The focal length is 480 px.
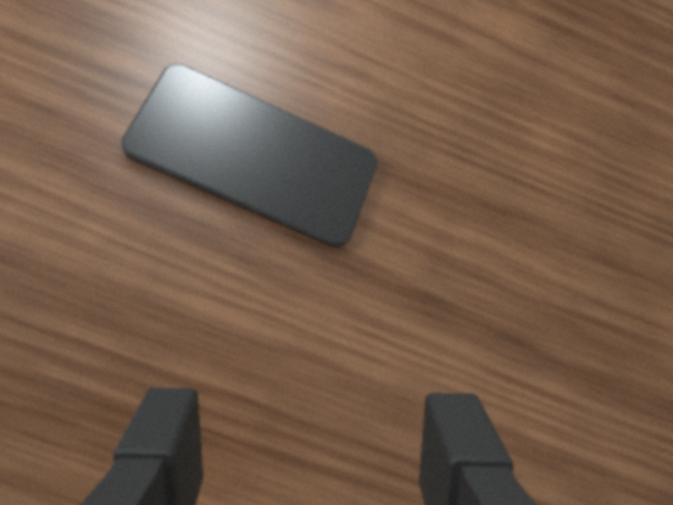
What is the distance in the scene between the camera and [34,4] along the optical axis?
0.291 meters

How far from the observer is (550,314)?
340mm

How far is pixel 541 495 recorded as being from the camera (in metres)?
0.306

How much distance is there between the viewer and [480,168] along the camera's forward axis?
1.165 ft

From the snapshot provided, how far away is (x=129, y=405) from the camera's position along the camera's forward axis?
0.832 ft

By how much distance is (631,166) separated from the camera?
39.5cm

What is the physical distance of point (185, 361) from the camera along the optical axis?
0.267m

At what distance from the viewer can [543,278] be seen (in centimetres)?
34.5
